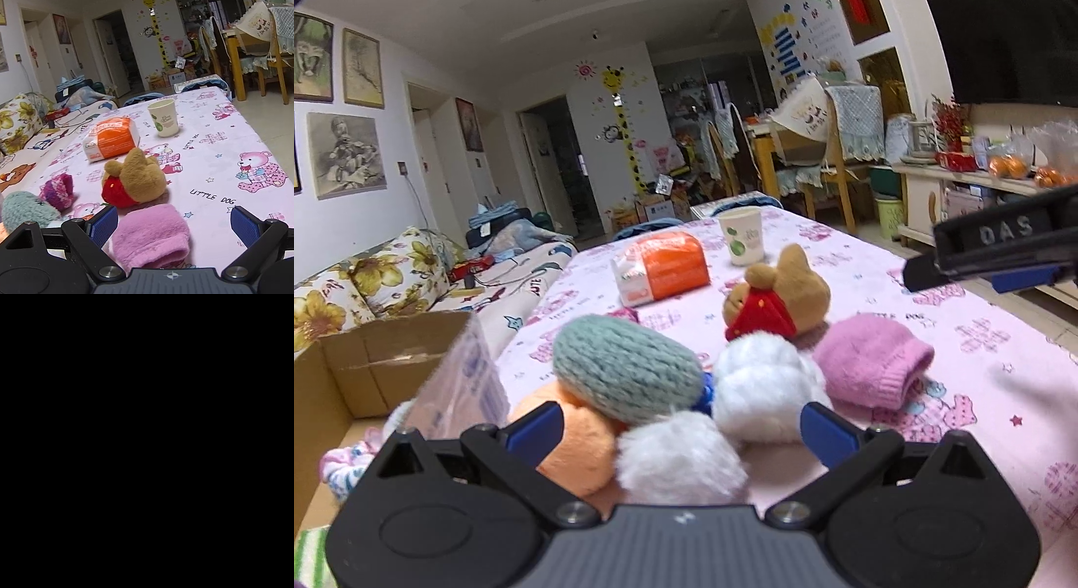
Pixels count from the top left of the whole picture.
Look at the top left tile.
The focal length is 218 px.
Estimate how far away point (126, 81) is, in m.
4.26
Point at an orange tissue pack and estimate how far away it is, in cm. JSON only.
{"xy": [111, 141], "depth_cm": 42.8}
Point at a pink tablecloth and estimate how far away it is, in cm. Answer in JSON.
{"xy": [216, 153], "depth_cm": 35.5}
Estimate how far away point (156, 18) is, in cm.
319.5
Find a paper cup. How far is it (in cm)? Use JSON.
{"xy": [164, 118], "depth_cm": 45.0}
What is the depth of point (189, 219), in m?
0.24
